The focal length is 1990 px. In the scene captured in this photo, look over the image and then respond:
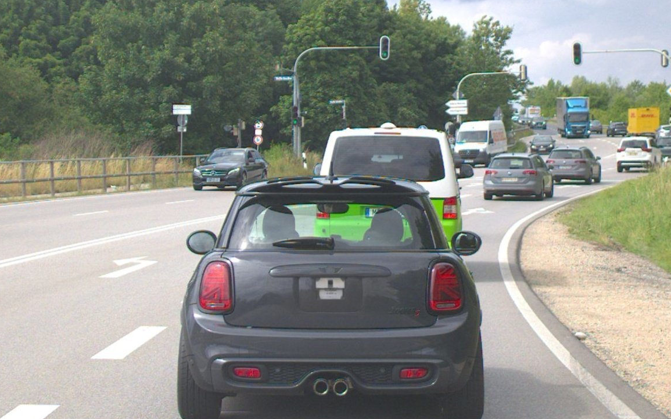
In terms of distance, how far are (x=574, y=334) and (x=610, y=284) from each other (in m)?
8.62

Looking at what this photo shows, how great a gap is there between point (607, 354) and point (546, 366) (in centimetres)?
120

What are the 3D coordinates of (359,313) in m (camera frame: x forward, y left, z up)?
(10.77, -0.13, -0.56)

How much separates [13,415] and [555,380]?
4102mm

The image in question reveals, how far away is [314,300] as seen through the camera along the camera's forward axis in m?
10.6

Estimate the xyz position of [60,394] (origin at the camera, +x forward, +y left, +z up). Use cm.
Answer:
(1291, 179, -119)

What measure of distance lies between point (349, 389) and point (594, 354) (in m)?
5.30

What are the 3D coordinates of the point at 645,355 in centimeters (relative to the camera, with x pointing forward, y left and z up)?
(1670, -258, -121)

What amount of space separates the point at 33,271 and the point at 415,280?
16.2 meters

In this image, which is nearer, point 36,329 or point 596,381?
point 596,381

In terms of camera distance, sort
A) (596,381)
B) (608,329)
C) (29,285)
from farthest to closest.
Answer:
(29,285)
(608,329)
(596,381)

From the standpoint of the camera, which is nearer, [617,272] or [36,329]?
[36,329]

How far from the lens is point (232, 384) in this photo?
1053cm

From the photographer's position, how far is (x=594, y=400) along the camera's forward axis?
12751 mm

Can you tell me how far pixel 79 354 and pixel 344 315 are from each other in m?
5.37

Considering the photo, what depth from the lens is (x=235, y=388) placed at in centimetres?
1054

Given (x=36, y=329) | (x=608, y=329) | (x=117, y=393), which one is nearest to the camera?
(x=117, y=393)

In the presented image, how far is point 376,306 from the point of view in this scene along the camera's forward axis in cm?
1073

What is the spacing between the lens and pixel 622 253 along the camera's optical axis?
3341 cm

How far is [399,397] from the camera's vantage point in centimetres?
1062

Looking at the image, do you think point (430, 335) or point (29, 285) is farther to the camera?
point (29, 285)

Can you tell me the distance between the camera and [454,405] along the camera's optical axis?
10.6m

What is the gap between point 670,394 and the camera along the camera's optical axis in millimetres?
13908
